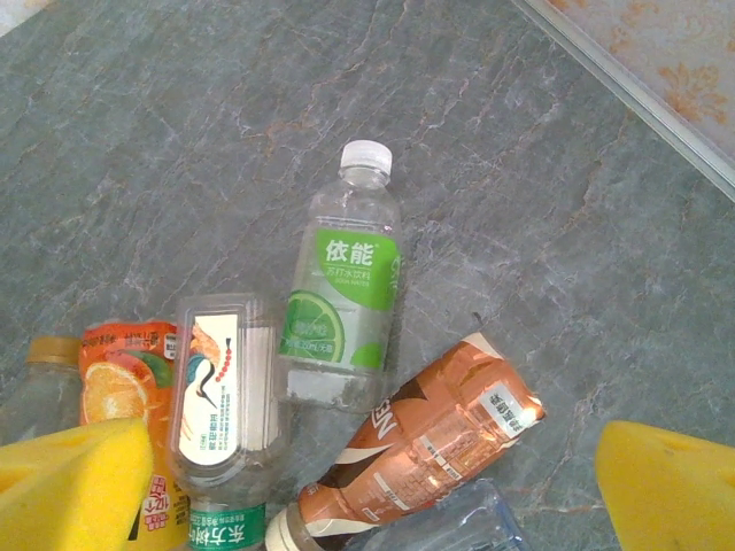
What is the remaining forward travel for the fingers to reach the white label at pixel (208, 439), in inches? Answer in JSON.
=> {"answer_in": 4.0}
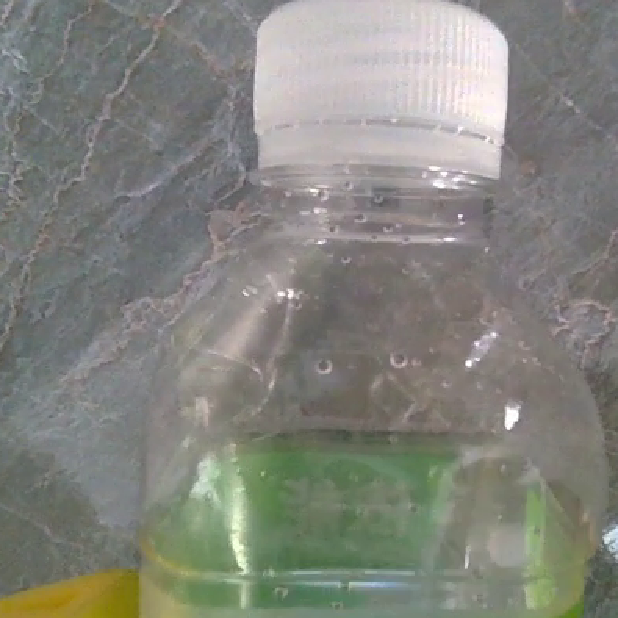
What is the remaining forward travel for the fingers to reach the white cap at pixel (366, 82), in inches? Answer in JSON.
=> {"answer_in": 0.7}
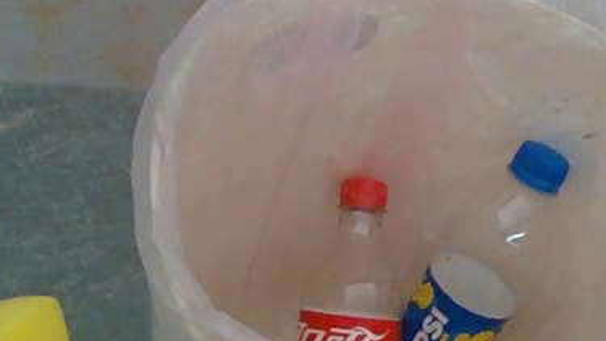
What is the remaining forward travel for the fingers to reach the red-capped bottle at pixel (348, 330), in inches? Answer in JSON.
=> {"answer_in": 7.4}
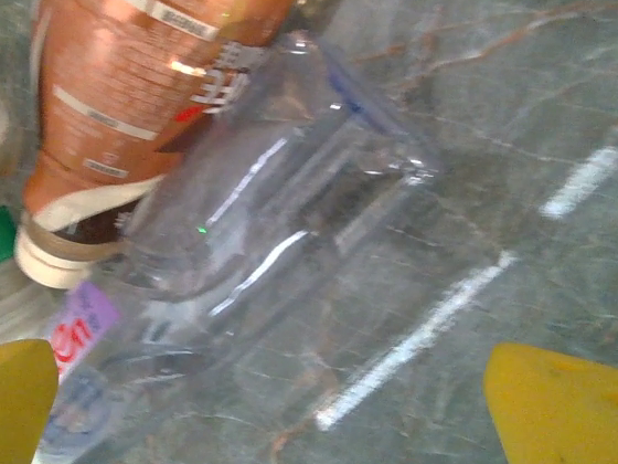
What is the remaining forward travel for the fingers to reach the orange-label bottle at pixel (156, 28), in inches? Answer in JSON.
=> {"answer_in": 1.1}
